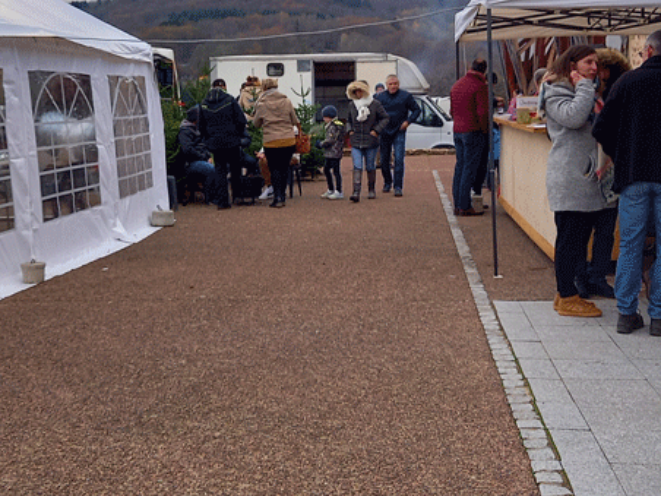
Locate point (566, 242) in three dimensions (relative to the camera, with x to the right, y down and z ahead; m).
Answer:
(1.62, -0.05, 6.49)

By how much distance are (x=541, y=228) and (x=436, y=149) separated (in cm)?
1452

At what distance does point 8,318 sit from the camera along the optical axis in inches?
263

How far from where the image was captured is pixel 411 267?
831 centimetres

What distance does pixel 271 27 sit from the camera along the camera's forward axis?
213ft

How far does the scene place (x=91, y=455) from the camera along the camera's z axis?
4.08m

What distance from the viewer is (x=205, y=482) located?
12.4 ft

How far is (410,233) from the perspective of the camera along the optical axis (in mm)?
10248

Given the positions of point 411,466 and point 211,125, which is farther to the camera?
point 211,125

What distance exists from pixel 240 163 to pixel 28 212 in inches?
208

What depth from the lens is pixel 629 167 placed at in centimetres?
576

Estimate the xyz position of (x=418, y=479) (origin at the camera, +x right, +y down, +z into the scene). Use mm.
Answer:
(351, 922, 3789)

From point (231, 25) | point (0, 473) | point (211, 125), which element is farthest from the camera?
point (231, 25)

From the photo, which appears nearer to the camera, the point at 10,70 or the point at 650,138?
the point at 650,138

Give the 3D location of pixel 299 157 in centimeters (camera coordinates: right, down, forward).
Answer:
(-53, -150, 1524)

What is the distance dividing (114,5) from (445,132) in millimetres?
61748

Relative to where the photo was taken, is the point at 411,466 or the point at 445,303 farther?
the point at 445,303

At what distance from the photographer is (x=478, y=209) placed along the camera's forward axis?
39.4 ft

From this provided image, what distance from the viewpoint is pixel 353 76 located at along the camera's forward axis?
25.7 metres

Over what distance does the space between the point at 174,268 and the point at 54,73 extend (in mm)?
2153

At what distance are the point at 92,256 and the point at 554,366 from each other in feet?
17.6

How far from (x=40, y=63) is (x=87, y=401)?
14.3 feet

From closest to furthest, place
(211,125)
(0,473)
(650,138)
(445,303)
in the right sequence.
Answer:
(0,473), (650,138), (445,303), (211,125)
